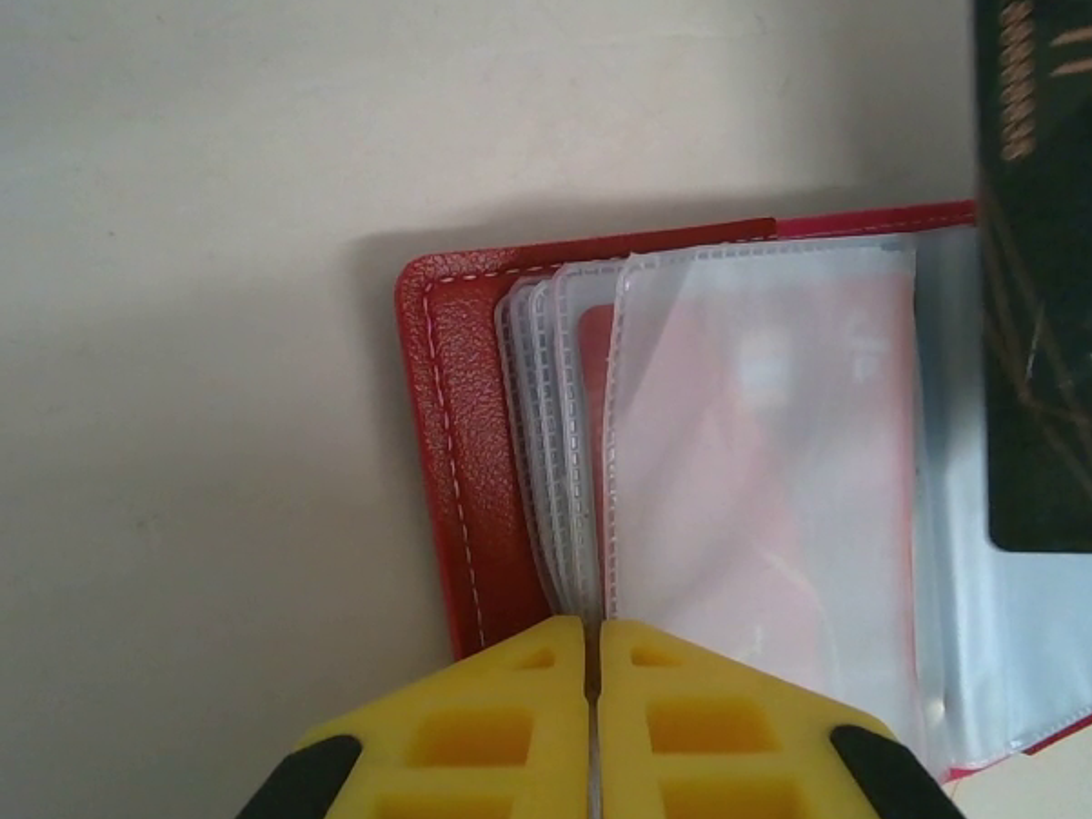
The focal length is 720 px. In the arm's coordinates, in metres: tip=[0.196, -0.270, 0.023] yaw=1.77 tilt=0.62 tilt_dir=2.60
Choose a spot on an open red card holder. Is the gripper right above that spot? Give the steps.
Open red card holder: pixel (442, 465)
Where the gripper would land: (571, 639)
Gap right in the image ≈ -0.019 m
Gap up in the image ≈ 0.026 m
Image right, in the arm's axes = (cos(yaw), sin(yaw)) = (cos(1.77), sin(1.77)) = (-0.198, 0.980)
Image up, in the arm's axes = (-sin(yaw), cos(yaw)) = (-0.980, -0.198)
Move = gap right · image right + gap up · image up = -0.019 · (-0.198, 0.980) + 0.026 · (-0.980, -0.198) = (-0.022, -0.024) m
Target = tip + move = (0.196, -0.270) + (-0.022, -0.024) = (0.174, -0.294) m
Length of the move = √((-0.022)² + (-0.024)²) = 0.033 m
Lined up (within 0.02 m)? 0.033 ≥ 0.02, so no
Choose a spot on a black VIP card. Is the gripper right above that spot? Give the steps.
Black VIP card: pixel (1072, 247)
Where the gripper would land: (571, 639)
Gap right in the image ≈ 0.050 m
Gap up in the image ≈ 0.051 m
Image right, in the arm's axes = (cos(yaw), sin(yaw)) = (cos(1.77), sin(1.77)) = (-0.198, 0.980)
Image up, in the arm's axes = (-sin(yaw), cos(yaw)) = (-0.980, -0.198)
Move = gap right · image right + gap up · image up = 0.050 · (-0.198, 0.980) + 0.051 · (-0.980, -0.198) = (-0.060, 0.039) m
Target = tip + move = (0.196, -0.270) + (-0.060, 0.039) = (0.136, -0.231) m
Length of the move = √((-0.060)² + 0.039²) = 0.072 m
Lined up (within 0.02 m)? 0.072 ≥ 0.02, so no
